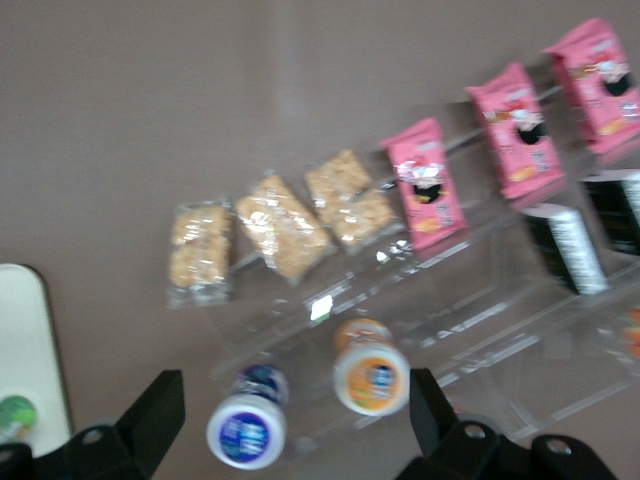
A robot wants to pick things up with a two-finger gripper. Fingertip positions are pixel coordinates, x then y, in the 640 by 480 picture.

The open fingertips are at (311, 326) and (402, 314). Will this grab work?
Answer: No

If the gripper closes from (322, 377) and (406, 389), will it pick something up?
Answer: Yes

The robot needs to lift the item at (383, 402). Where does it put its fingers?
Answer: [[322, 376], [411, 359]]

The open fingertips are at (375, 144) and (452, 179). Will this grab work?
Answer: Yes

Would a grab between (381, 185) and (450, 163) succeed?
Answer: Yes

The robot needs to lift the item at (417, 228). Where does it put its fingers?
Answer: [[389, 203], [453, 184]]

